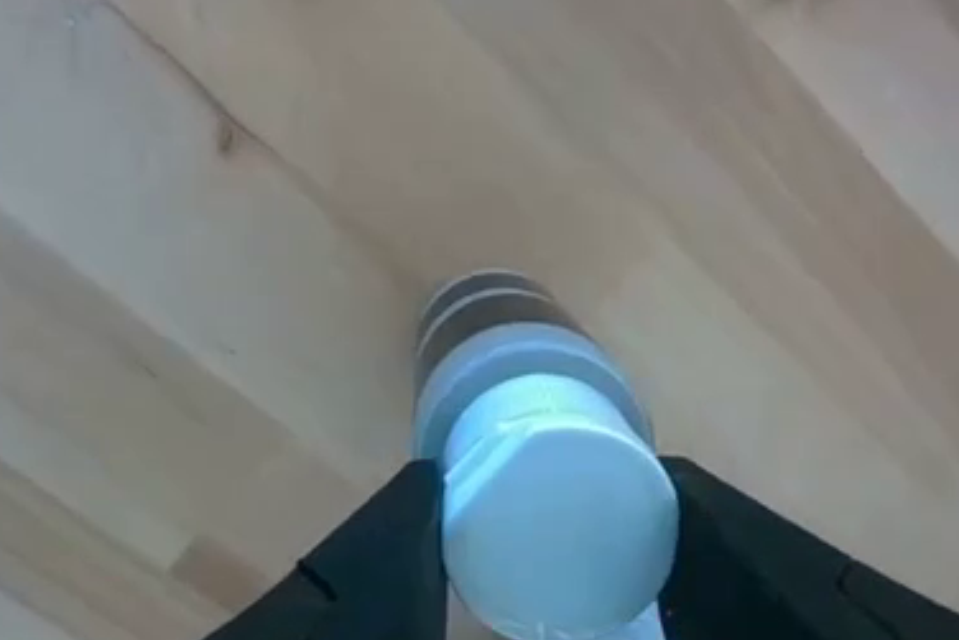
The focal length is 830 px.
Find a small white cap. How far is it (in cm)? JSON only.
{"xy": [562, 506], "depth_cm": 9.0}
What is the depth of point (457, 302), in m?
0.171
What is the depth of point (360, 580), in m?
0.072
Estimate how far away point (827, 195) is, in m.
0.190
